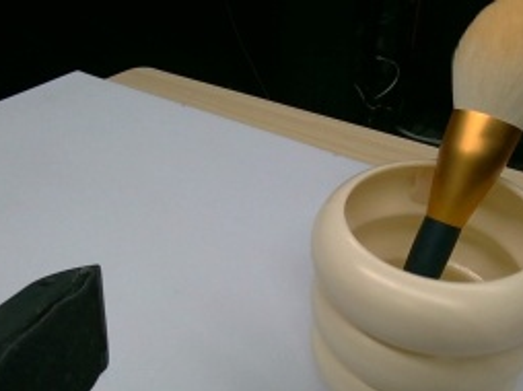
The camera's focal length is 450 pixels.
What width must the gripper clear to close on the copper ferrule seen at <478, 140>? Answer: approx. 2.4 centimetres
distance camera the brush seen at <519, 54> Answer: approx. 16.7 centimetres
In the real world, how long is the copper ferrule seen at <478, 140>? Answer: approx. 4.6 centimetres
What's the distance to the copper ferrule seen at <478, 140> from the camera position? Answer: approx. 17.9 centimetres
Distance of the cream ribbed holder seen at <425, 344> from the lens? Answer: approx. 16.1 centimetres
